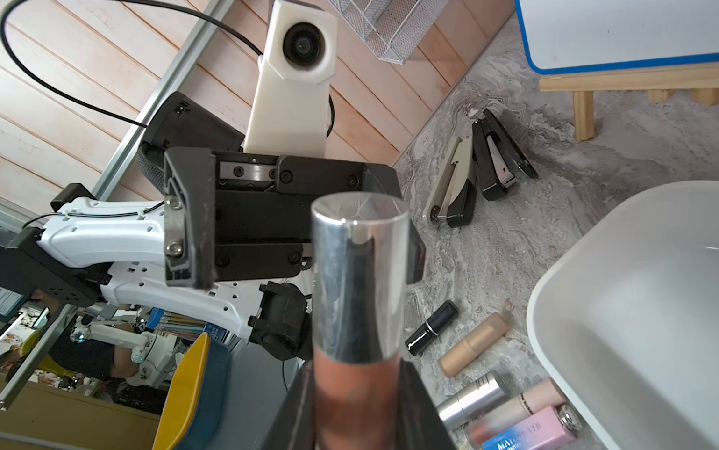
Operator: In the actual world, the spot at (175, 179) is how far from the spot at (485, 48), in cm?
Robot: 67.9 centimetres
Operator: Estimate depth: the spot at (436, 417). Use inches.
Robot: 2.9 inches
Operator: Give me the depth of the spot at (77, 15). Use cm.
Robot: 49.4 centimetres
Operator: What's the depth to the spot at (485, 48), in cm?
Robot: 62.6 centimetres
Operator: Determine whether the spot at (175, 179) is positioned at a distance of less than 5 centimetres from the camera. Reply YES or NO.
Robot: NO
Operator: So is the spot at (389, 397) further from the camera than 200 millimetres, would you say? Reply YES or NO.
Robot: NO
